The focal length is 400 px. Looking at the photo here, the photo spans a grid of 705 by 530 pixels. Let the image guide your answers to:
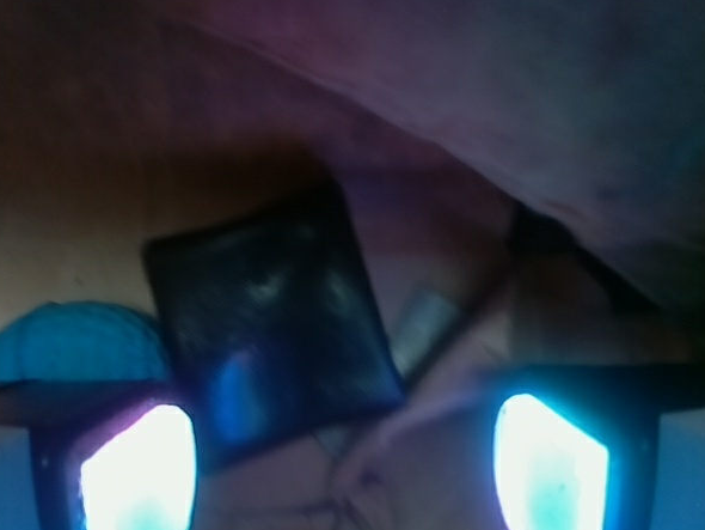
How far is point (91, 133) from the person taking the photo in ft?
0.305

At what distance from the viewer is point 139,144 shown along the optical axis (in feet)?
0.311

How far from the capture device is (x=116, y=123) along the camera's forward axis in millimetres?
94

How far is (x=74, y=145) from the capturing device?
0.092m

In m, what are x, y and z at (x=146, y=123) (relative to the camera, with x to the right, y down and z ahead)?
(-0.052, -0.036, 0.095)

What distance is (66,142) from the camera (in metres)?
0.091

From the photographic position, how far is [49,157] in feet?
0.296

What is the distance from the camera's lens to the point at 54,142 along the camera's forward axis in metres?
0.091

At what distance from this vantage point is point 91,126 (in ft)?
0.305

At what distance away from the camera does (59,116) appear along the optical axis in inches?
3.59
